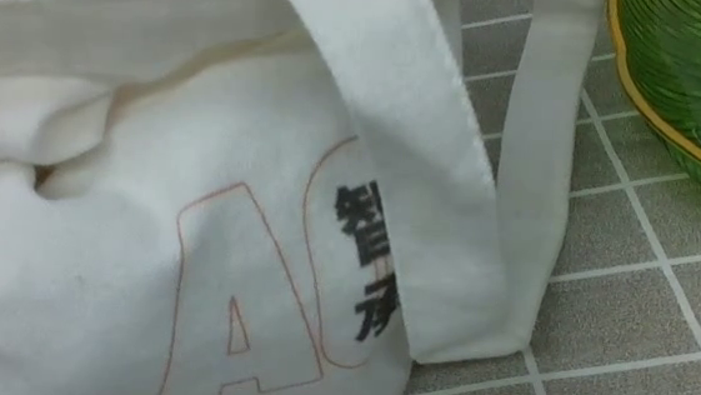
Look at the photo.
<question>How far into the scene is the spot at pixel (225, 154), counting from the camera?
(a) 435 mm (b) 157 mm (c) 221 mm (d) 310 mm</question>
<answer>c</answer>
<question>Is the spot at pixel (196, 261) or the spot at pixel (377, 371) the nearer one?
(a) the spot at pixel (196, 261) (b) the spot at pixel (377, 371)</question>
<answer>a</answer>
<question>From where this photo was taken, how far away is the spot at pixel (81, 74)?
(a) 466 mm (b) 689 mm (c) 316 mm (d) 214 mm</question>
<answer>d</answer>
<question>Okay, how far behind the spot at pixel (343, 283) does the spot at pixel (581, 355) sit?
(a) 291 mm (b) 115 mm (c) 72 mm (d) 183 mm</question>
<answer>c</answer>
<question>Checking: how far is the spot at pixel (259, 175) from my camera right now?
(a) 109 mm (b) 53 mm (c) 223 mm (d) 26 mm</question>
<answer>c</answer>
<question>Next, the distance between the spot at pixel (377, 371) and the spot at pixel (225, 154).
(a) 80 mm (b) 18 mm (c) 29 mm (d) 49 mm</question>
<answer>a</answer>
